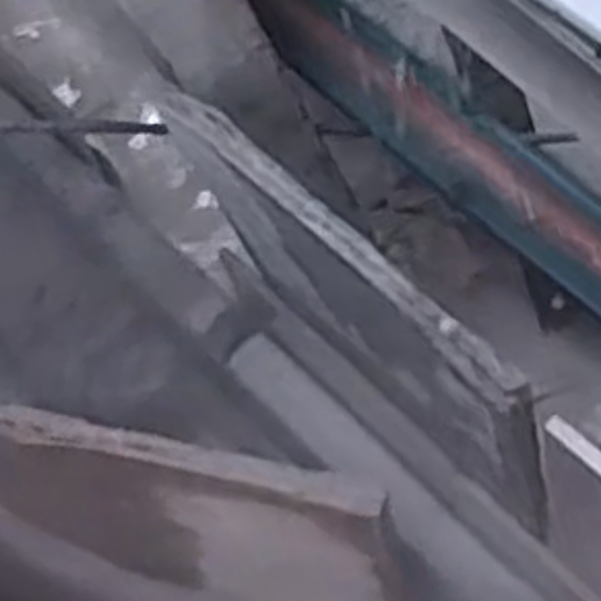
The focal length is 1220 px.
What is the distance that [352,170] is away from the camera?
130.5cm

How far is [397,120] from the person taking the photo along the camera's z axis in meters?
0.827

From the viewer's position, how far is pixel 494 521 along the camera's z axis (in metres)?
0.957

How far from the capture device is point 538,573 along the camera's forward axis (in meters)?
0.956

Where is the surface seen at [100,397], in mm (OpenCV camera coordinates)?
(-201, 96, 1281)

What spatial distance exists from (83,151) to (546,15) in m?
0.775

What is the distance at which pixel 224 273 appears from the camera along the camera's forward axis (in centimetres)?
116.5

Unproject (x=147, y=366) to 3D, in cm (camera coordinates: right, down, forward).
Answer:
(-15.5, 6.6, 129.2)

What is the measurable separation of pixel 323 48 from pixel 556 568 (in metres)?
0.419

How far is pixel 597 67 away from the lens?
0.533 metres

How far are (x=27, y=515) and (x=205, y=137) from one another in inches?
10.97

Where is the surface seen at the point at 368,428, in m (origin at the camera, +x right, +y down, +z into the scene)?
(0.060, 0.109, 1.064)

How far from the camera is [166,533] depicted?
2.543 feet

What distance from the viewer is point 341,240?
27.29 inches

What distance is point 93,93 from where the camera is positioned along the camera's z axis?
5.038 feet
